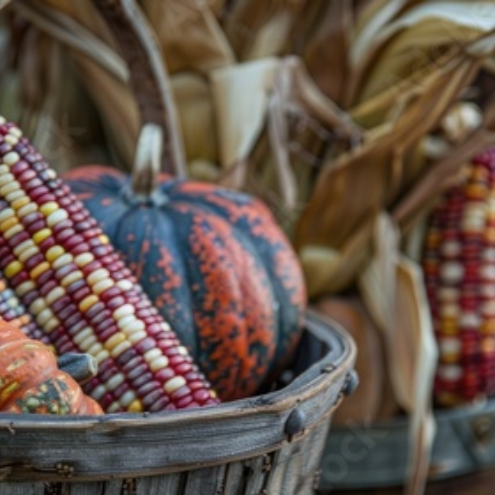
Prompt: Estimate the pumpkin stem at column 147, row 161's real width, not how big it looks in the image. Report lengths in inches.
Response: 0.5 in.

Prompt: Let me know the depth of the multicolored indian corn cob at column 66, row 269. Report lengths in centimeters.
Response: 73.2 cm.

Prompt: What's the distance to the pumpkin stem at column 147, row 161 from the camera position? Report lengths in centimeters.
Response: 81.2 cm.

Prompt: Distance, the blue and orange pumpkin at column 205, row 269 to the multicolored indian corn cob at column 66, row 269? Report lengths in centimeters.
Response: 8.9 cm.

